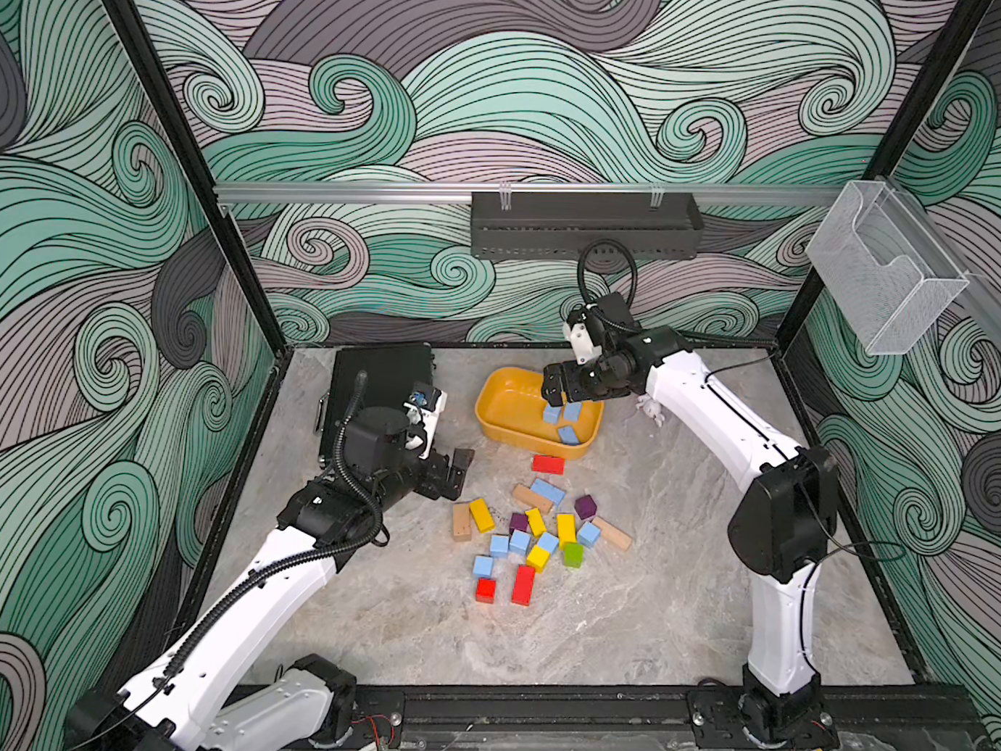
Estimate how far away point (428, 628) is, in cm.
83.3
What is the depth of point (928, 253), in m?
0.811
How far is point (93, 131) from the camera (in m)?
0.725
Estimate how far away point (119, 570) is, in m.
0.769
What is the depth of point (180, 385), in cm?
91.4
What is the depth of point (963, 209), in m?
0.784
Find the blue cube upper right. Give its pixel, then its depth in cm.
(589, 533), 90.8 cm
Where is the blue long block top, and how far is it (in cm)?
(548, 490), 98.0 cm
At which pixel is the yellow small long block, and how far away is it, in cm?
(536, 523), 94.4 cm
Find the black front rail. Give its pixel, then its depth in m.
(416, 720), 0.760 m
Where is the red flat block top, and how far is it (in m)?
(541, 465), 1.042 m
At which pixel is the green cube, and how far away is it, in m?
(572, 555), 0.911 m
